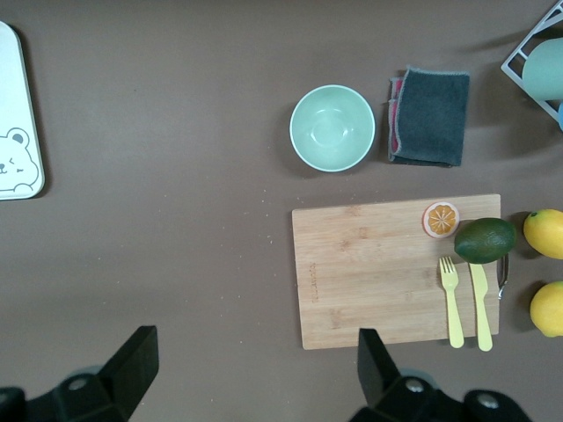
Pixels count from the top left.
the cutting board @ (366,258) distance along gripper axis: 37.4 cm.
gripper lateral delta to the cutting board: 14.6 cm to the right.
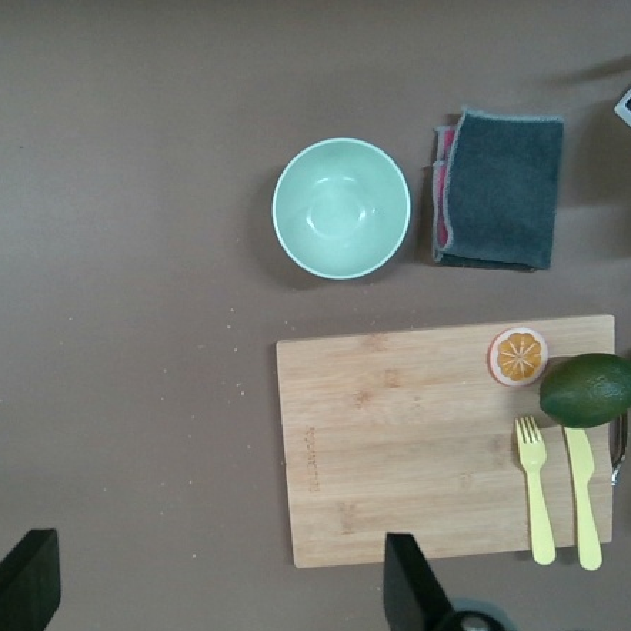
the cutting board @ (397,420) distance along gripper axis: 37.4 cm.
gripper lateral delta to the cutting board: 14.6 cm to the right.
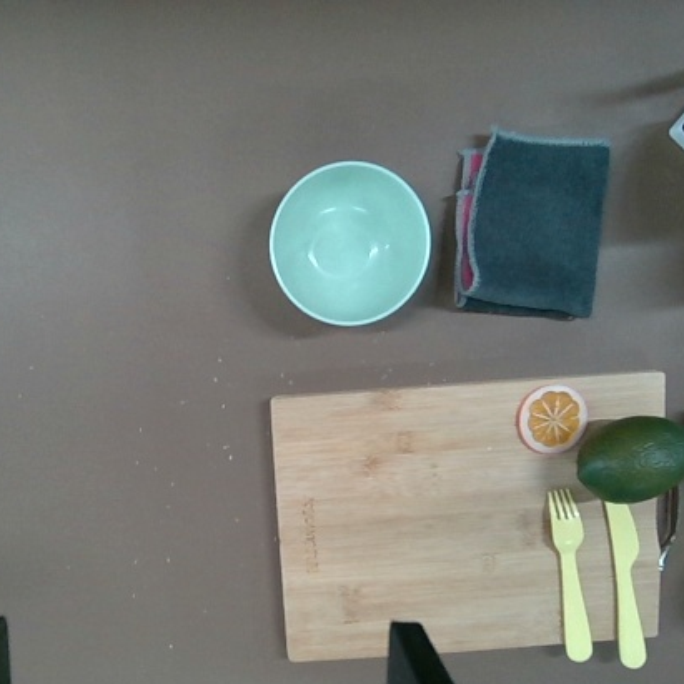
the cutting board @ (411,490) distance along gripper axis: 37.4 cm.
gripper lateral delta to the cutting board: 15.3 cm to the right.
